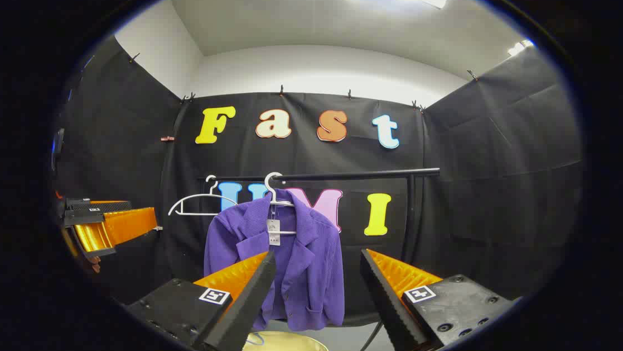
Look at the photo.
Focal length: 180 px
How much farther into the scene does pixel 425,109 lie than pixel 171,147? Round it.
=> The difference in camera distance, pixel 425,109 minus pixel 171,147, is 0.30 m.
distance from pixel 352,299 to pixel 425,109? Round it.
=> The real-world distance between pixel 352,299 and pixel 425,109 is approximately 1.82 m.
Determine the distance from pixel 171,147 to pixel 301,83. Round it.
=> distance from pixel 171,147 to pixel 301,83 is roughly 1.35 m
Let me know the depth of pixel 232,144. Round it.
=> Pixel 232,144 has a depth from the camera of 1.04 m.
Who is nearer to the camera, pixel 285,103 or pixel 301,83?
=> In the depth comparison of pixel 285,103 and pixel 301,83, the closer one is pixel 285,103.
